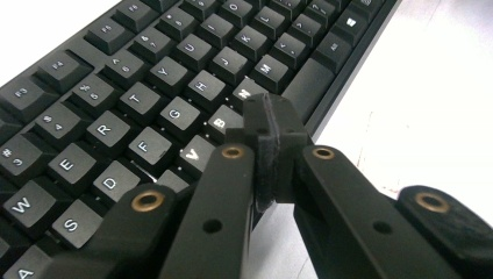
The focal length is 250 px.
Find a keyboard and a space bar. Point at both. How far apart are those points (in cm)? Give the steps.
Keyboard: at (120, 109), depth: about 11.5 cm
Space bar: at (305, 90), depth: about 12.5 cm
Difference in the image plane: about 8.8 cm
Depth difference = 12.5 - 11.5 = 1.0 cm
Distance = sqrt(difference in the image plane^2 + depth difference^2) = sqrt(8.8^2 + 1.0^2) = 8.9 cm
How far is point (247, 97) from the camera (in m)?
0.119
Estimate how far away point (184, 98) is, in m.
0.119
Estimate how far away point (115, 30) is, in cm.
12.6
